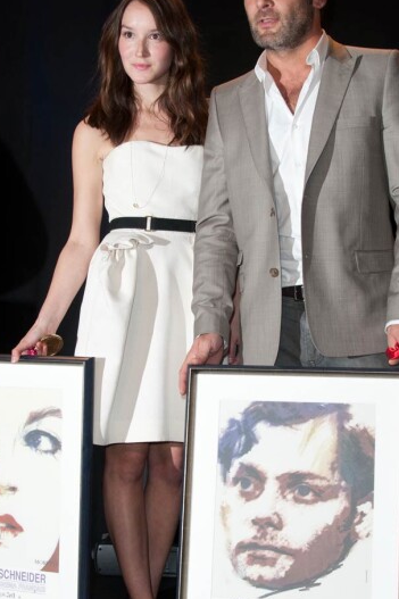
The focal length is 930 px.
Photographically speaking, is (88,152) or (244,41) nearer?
(88,152)

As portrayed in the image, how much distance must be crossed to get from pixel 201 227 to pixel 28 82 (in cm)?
192

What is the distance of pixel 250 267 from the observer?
7.20 ft

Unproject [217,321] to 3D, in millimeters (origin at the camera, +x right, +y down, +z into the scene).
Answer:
(43, 51, 2187)

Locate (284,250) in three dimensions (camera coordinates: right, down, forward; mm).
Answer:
(201, -115, 2195)

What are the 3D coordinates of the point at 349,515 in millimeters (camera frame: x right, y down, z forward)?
(306, 440, 1877)

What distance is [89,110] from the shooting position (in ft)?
8.70

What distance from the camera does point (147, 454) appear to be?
253 centimetres

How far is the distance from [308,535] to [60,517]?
0.61 m

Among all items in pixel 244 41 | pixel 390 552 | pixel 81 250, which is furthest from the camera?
pixel 244 41

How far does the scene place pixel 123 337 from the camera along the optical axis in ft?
7.86

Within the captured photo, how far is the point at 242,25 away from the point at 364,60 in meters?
1.78

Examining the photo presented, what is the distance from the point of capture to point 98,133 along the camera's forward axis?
103 inches

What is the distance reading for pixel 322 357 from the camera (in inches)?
84.0

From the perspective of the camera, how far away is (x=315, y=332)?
2.09m

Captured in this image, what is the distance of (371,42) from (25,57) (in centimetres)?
143

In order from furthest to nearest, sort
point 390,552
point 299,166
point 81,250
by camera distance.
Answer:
point 81,250 > point 299,166 > point 390,552

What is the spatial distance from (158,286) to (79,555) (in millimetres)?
719

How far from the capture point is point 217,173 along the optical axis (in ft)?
7.56

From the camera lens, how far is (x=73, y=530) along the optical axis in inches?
84.1

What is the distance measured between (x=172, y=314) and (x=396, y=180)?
0.69 m

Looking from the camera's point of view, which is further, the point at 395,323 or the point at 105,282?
the point at 105,282

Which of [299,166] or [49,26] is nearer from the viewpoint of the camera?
[299,166]
